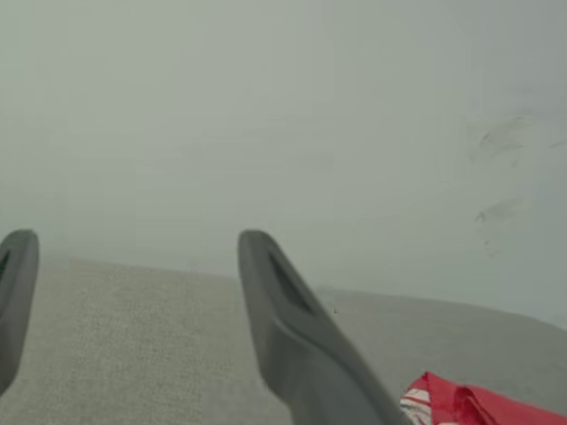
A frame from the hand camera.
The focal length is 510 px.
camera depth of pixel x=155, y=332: 0.368 meters
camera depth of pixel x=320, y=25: 0.599 meters
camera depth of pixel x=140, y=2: 0.564 meters
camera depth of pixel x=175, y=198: 0.650 meters
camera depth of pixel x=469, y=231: 0.707 meters
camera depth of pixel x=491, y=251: 0.719 meters
